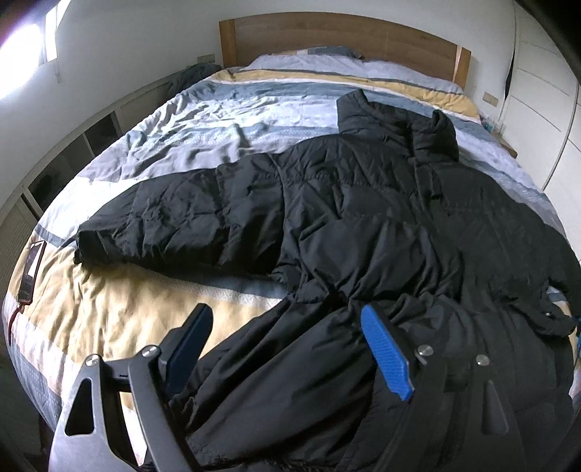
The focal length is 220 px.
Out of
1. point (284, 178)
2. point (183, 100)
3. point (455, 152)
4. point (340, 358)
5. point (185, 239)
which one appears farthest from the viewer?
point (183, 100)

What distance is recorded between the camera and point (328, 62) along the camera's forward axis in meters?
0.999

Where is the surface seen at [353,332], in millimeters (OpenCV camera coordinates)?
(50, 66, 156)

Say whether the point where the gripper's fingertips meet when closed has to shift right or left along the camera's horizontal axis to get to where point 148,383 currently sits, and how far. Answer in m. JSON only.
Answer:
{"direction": "left", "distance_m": 0.044}

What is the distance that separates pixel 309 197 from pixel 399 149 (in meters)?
0.256

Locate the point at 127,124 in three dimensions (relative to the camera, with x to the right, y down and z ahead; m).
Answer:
(-1.104, -0.829, 1.081)

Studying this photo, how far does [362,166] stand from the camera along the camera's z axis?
31.1cm

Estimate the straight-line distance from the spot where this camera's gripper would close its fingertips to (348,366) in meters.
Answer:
0.065

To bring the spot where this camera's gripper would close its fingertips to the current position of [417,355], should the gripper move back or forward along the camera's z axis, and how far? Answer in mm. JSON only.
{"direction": "back", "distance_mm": 64}

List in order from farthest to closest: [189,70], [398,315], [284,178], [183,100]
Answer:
[189,70] → [183,100] → [284,178] → [398,315]

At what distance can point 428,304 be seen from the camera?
163 millimetres

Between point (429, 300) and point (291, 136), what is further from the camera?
point (291, 136)

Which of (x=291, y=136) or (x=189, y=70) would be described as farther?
(x=189, y=70)

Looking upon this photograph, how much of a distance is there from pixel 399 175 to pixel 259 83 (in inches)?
38.27

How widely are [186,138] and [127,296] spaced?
44.1cm

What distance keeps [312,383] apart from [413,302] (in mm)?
109

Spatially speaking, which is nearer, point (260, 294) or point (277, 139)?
point (260, 294)

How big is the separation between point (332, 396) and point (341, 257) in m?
0.115

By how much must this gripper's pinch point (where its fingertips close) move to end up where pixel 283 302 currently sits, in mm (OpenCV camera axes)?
(-4, 17, 67)

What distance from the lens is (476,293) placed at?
0.555 ft

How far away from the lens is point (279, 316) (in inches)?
7.00

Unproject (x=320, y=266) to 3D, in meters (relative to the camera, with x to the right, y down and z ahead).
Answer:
(0.028, 0.019, 0.191)

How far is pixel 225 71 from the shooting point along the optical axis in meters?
1.040

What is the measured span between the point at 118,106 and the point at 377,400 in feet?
5.761

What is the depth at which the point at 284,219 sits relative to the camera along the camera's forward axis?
0.836 feet

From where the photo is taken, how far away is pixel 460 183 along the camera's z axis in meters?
0.307

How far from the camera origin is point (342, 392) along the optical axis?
12.1 cm
